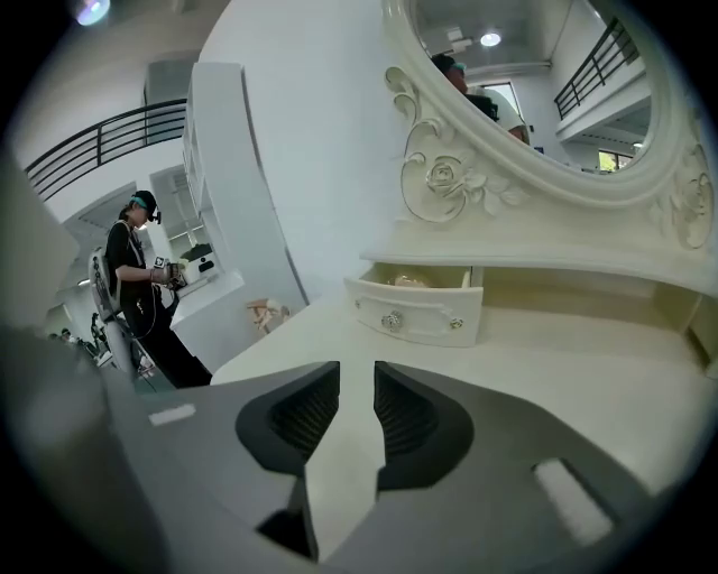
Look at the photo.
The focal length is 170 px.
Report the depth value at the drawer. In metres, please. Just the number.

0.183

